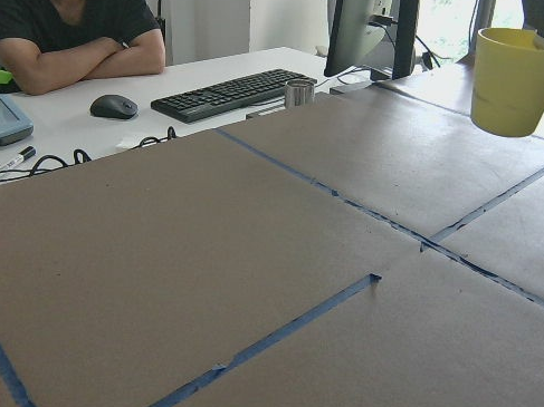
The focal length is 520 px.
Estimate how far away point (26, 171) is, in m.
0.888
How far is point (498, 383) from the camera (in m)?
0.386
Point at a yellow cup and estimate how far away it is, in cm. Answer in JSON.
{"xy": [517, 75], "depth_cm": 53.5}
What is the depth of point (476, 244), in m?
0.552
